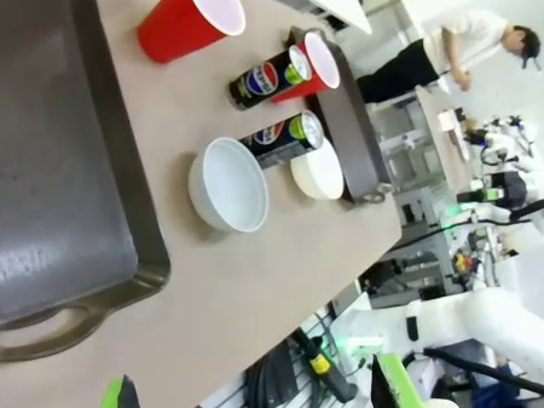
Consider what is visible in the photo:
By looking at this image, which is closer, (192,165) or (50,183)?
(50,183)

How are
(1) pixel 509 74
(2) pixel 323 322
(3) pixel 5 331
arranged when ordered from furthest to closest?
(1) pixel 509 74 → (2) pixel 323 322 → (3) pixel 5 331

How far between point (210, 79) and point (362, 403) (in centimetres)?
85.1

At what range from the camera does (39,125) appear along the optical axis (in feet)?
1.15

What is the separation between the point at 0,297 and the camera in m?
0.29

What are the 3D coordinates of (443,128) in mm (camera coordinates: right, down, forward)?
(1091, -471, 2622)

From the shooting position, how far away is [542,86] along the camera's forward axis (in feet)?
12.80

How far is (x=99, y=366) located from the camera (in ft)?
1.17

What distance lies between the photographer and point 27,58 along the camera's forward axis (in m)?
0.35

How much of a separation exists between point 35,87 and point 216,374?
361mm

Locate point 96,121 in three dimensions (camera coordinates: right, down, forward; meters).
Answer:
(-0.174, -0.083, 0.408)

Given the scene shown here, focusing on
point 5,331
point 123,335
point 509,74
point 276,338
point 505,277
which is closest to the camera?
point 5,331

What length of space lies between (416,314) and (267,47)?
2.209 ft

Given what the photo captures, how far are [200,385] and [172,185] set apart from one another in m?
0.23

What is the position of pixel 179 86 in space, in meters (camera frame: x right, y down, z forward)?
(-0.118, -0.153, 0.549)

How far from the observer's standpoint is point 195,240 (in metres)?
0.50

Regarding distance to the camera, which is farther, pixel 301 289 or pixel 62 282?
pixel 301 289

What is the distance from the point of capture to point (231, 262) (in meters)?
0.54

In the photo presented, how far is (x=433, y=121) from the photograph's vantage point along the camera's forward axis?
2.57 m

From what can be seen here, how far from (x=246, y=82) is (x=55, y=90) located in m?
0.30

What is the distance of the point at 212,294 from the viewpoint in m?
0.50

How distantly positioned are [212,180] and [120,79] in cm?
16.1

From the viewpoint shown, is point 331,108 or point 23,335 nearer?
point 23,335
